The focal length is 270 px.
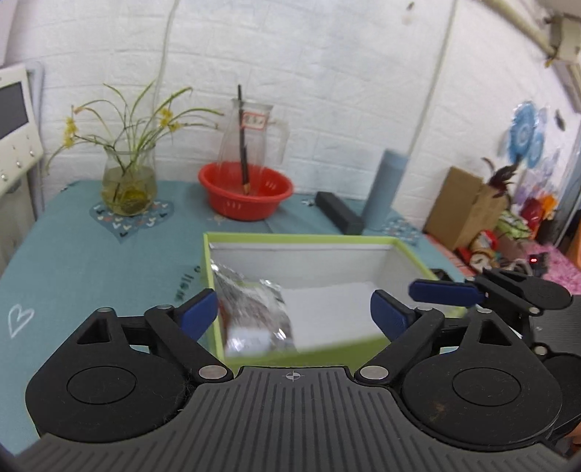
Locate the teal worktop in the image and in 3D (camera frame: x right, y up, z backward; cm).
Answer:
(89,255), at (-29.3, -3.1, -31.9)

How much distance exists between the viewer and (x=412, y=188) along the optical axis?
0.801 metres

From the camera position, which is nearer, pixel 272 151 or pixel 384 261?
pixel 384 261

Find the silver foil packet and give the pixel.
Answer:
(254, 310)

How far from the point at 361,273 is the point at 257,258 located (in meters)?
0.172

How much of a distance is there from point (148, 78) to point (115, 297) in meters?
0.419

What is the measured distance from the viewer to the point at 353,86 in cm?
56.4

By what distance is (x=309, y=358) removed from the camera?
199mm

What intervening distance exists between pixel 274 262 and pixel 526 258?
0.864 m

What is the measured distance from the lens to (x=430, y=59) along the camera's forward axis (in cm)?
55.7

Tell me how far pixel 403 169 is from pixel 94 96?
67.5cm

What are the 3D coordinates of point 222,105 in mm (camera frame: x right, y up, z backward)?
(-143, 268, -510)

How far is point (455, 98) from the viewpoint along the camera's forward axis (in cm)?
64.5

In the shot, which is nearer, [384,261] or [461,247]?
[384,261]

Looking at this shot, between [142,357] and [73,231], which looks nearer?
[142,357]

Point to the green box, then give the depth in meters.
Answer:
(408, 252), 0.365 meters

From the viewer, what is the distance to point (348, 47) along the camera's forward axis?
502 millimetres

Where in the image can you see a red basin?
(247, 197)

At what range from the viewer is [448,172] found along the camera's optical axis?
2.642ft

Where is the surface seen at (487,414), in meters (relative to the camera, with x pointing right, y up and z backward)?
(0.043, -0.039, -0.038)

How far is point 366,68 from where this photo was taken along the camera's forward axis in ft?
1.782
